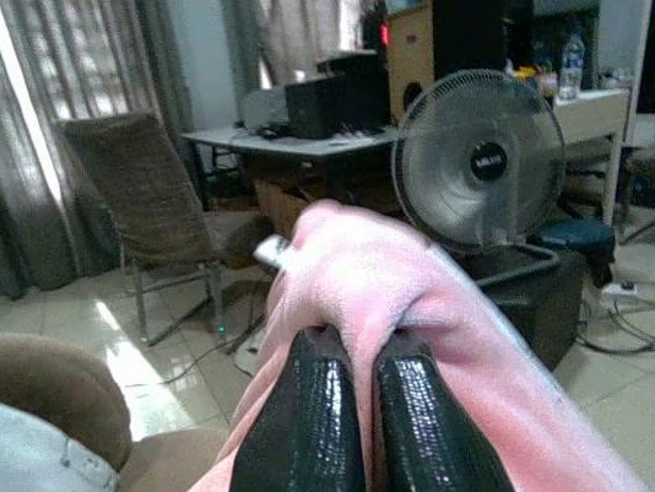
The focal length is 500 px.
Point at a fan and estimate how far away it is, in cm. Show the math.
Pixel: (476, 158)
Opposite edges: (394, 177), (562, 177)
Span in the image = 562 - 394 = 168 px
Actual span ≈ 40.9 cm
Depth = focal length × actual span / span in the image = 500 × 40.9 / 168 = 121.7 cm
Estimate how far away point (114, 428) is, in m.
0.770
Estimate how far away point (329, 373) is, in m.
0.071
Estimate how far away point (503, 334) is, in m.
0.114
